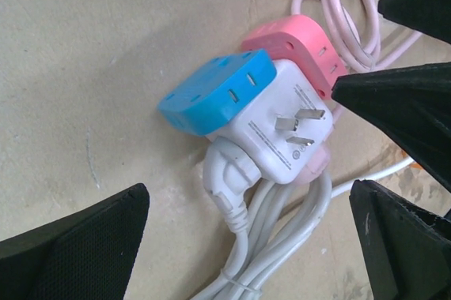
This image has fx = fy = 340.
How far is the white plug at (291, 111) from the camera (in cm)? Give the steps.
True span ≈ 5.6 cm
Edges: (251, 157), (313, 87)
Span in the image = √((313 − 251)² + (157 − 87)²) = 94 px
Distance = focal length × true span ÷ span in the image = 340 × 5.6 ÷ 94 = 20.3 cm
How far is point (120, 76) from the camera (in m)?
0.197
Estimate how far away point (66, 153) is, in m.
0.186
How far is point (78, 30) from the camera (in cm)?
18.4
